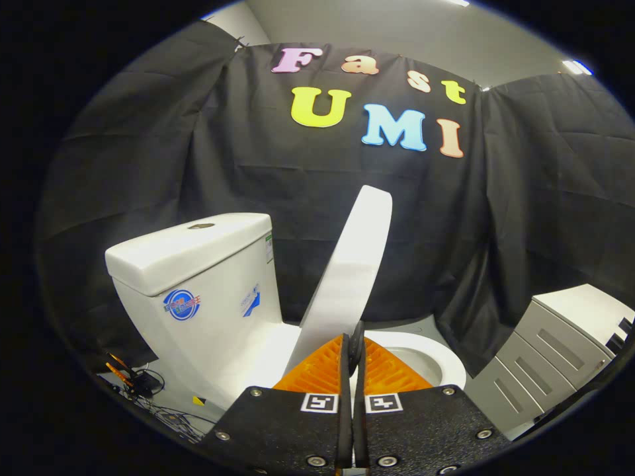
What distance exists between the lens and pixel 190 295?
0.645 feet

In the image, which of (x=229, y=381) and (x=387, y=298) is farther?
(x=387, y=298)

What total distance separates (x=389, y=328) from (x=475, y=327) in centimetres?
51.2

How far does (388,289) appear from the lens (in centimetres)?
107.8

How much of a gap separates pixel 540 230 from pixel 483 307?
585 mm

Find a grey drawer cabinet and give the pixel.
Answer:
(549, 354)

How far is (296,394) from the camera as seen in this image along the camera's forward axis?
6.6 cm

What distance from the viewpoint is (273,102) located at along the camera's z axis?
3.093 feet

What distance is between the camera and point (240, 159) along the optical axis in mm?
967

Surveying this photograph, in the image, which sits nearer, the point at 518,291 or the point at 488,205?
the point at 518,291

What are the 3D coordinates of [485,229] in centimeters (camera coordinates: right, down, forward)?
(95.1, -7.2, 97.3)

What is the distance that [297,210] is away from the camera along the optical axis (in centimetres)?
101.6

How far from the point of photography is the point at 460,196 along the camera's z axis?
3.351ft

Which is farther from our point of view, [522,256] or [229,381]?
[522,256]

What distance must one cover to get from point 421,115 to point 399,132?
226 millimetres

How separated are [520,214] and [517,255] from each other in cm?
25.3

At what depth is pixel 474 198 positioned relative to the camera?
98.3 cm

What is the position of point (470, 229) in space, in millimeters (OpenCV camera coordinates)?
(865, -65, 1015)
